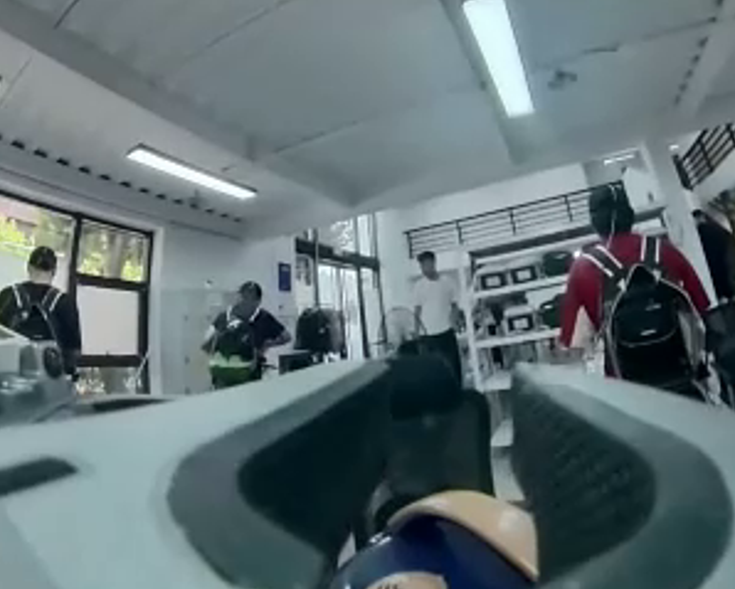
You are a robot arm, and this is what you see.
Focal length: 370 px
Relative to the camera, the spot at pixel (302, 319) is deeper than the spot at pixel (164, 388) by 1.31 meters.
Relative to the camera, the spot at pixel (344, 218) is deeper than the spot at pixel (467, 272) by 1.04 meters.
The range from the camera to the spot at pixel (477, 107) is 2.62 meters.
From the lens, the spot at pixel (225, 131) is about 2.81 meters away.
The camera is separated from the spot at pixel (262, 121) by 2.73 meters.
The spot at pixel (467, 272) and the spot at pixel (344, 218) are 1.74 meters apart.
